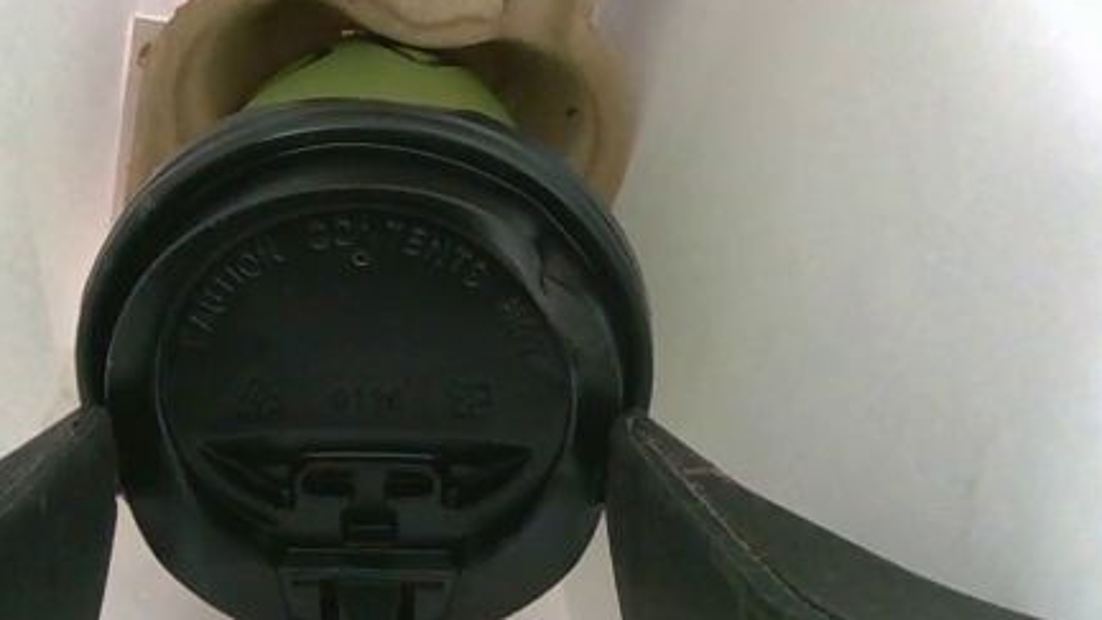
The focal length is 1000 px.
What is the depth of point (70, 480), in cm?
12.3
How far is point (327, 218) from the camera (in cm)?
13.5
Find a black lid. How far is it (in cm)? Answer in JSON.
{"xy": [363, 335], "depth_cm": 14.1}
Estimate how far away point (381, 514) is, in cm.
14.6
